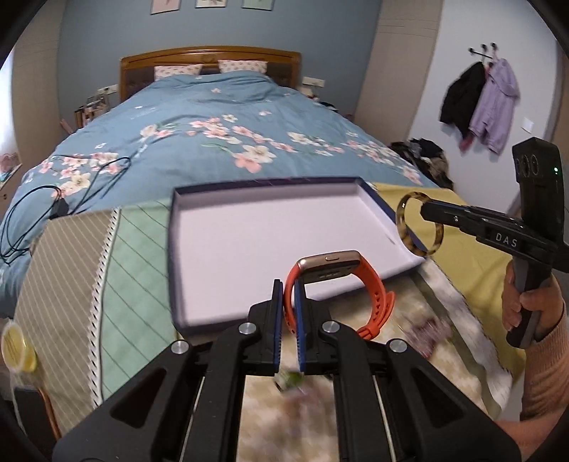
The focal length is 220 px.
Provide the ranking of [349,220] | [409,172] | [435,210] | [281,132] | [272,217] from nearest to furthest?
1. [435,210]
2. [272,217]
3. [349,220]
4. [409,172]
5. [281,132]

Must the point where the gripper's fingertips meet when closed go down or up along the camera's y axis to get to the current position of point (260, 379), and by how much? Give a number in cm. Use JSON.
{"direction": "down", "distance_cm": 8.5}

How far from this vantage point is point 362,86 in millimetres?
2127

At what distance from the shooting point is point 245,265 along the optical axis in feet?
0.74

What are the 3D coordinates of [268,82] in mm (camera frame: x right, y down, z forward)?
(-157, -1255, 1565)

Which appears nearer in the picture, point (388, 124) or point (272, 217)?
point (272, 217)

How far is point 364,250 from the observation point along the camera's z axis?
10.70 inches

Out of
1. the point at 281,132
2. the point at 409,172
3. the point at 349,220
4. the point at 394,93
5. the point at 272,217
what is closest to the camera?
the point at 272,217

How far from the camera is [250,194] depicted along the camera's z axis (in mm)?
301

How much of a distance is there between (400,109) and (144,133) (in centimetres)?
214.3

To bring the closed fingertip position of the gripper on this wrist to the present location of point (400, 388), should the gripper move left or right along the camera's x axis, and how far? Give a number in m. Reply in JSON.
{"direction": "right", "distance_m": 0.031}

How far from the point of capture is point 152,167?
1.378 ft

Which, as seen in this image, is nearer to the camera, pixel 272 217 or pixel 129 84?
pixel 272 217

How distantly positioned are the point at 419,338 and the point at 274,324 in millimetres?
199

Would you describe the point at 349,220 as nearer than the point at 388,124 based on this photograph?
Yes

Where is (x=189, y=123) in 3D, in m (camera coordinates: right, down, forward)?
(-0.335, -0.362, 0.631)

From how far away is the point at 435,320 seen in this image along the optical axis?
0.661ft

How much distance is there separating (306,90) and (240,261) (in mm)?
2389

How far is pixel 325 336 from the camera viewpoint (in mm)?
70

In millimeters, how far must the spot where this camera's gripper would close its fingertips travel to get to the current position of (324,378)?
98

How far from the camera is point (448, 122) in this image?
47.40 inches

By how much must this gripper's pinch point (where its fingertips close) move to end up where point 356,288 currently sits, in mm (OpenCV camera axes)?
(66, 22, 66)

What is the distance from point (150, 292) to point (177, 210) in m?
0.12

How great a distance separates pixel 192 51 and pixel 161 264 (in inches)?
85.36

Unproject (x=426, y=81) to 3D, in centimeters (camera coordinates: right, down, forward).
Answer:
(125.5, -132.5, 132.9)

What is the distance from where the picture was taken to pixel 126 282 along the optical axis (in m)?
0.18

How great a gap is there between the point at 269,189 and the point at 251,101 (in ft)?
4.06
